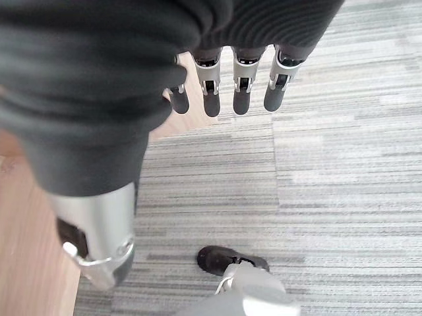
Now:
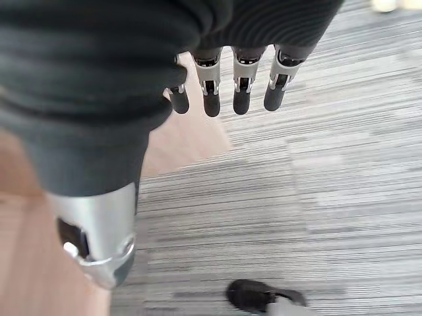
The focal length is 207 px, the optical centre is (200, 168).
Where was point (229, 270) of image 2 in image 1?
[201, 236]
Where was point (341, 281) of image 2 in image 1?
[302, 251]
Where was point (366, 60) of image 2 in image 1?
[363, 41]
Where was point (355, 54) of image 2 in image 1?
[354, 34]
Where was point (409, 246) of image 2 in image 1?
[369, 226]
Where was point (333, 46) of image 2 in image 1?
[334, 24]
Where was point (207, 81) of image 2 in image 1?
on the gripper
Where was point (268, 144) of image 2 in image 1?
[254, 121]
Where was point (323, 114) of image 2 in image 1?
[311, 94]
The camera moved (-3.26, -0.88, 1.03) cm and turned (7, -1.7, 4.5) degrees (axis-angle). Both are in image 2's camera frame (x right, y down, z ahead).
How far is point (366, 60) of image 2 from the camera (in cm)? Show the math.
In image 1: (363, 41)
Lens distortion: small
Without the rotation = (363, 41) rotated by (-7, 1.7, -4.5) degrees = (353, 59)
Disparity in x = 353 - 366 = -13 px
Pixels from centre = 353 - 200 = 153 px
Depth = (focal length * move right - pixels from centre * move ahead) / disparity = (207 * (-3.26) - 153 * 1.03) / (-13) = (-674.82 - 157.59) / (-13) = -832.41 / (-13) = 64.0 cm
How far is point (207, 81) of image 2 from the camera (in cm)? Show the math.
In image 1: it moves with the camera, so can't triangulate
Depth: about 15.5 cm
